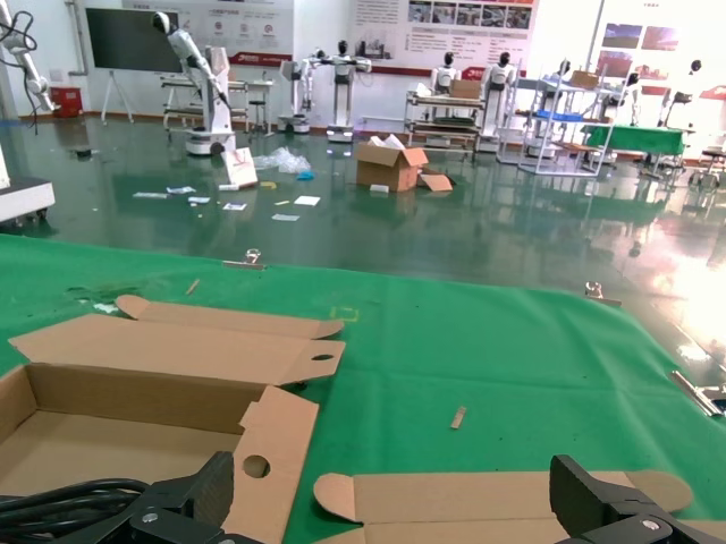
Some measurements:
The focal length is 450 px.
Measured from the camera, the surface at <302, 304> is 0.66 metres away.
Between the surface at <76, 192> and the holed box located at <148, 374>, the one closer to the camera is the holed box located at <148, 374>.
The camera sees the surface at <391, 491> at a depth of 0.36 metres.
